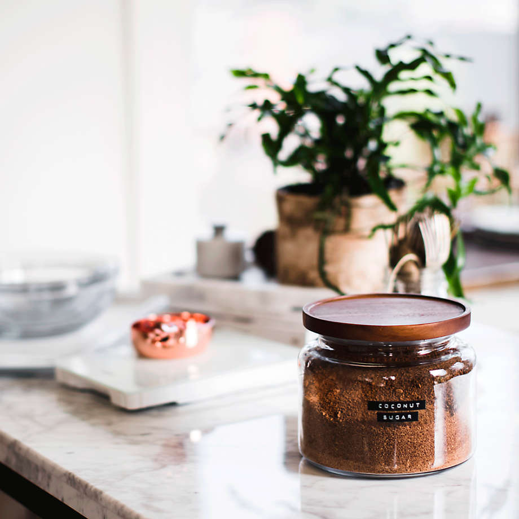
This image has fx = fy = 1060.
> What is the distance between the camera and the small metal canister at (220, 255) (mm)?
1383
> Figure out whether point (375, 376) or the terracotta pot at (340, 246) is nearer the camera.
point (375, 376)
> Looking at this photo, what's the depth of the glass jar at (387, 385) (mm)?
880
